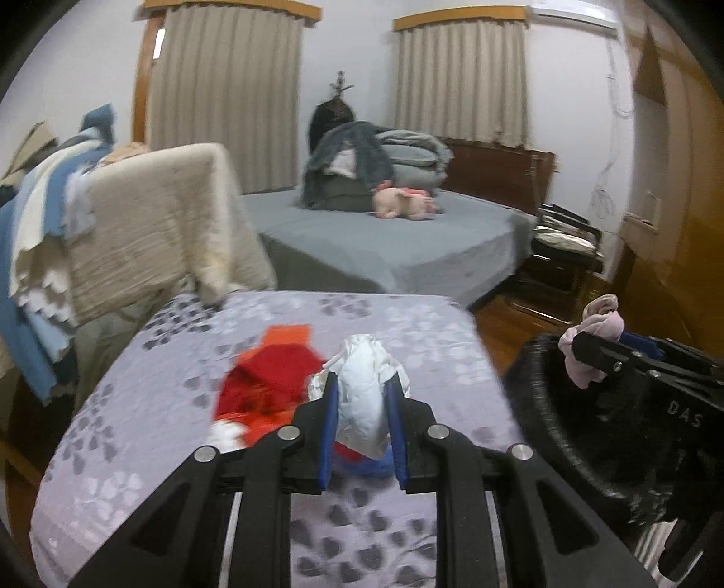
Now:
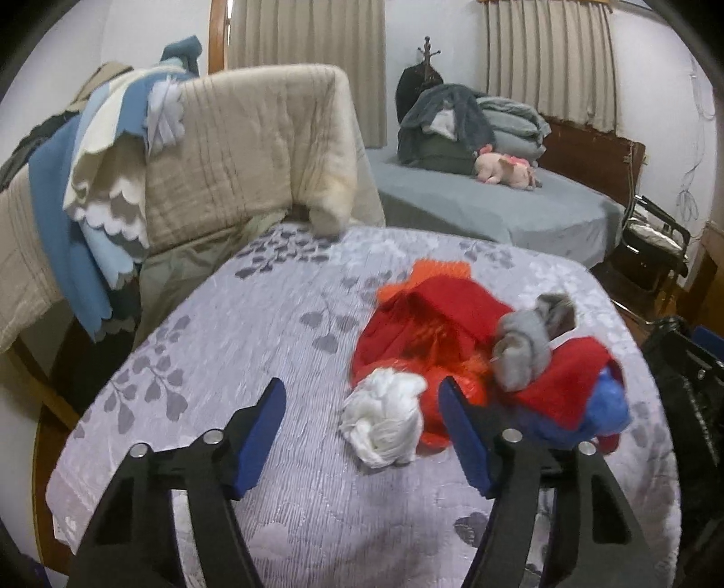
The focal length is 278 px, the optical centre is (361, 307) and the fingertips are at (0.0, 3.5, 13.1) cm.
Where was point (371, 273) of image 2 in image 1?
[240, 339]
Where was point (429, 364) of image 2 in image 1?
[257, 414]
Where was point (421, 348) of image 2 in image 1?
[252, 403]
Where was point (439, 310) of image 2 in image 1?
[261, 376]
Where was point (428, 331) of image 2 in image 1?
[258, 390]
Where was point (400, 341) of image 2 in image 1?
[238, 399]
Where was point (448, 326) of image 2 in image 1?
[269, 386]
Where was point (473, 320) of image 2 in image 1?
[291, 380]
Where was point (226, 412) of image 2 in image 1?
[140, 453]
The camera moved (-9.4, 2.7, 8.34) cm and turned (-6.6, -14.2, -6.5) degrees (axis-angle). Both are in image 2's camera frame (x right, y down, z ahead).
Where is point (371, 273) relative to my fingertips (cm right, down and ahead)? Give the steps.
Match in image 1: (240, 339)
Lens distortion: too large to triangulate
Depth ≈ 33.8 cm
Right of the camera = (x - centre x) × depth / focal length = (371 - 361) × 33.8 / 278 = 1.2 cm
Down from the camera = (y - centre y) × depth / focal length = (273 - 307) × 33.8 / 278 = -4.1 cm
Offset = (right, down, depth) - fingertips = (1.2, -4.1, 33.8) - (0.0, 3.5, 13.1) = (1.2, -7.6, 20.7) cm
Between the fingers? no
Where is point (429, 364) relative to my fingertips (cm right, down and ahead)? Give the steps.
Match in image 1: (257, 414)
Lens distortion: too large to triangulate
Depth ≈ 18.2 cm
Right of the camera ≈ 4.6 cm
Down from the camera ≈ 3.8 cm
Offset = (right, down, depth) - fingertips = (4.6, 3.8, 18.2) - (0.0, 3.5, 13.1) = (4.6, 0.3, 5.1) cm
Between the fingers? no
